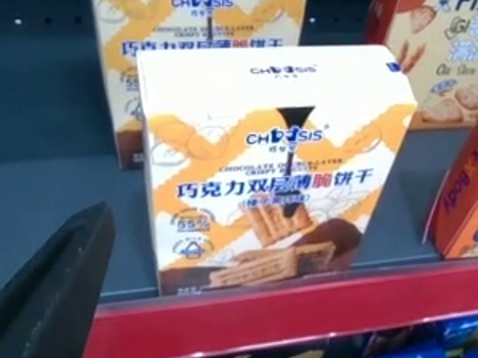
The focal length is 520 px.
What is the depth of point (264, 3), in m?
0.29
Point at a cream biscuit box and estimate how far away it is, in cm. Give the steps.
Location: (258, 163)
Edges: (145, 174), (396, 155)
Size in pixels = sqrt((396 - 145)**2 + (174 - 155)**2) = 252 px
True size ~ 11.8 cm
Distance = focal length * true size / size in pixels = 520 * 11.8 / 252 = 24.3 cm
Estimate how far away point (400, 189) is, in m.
0.40
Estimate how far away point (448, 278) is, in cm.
35.3
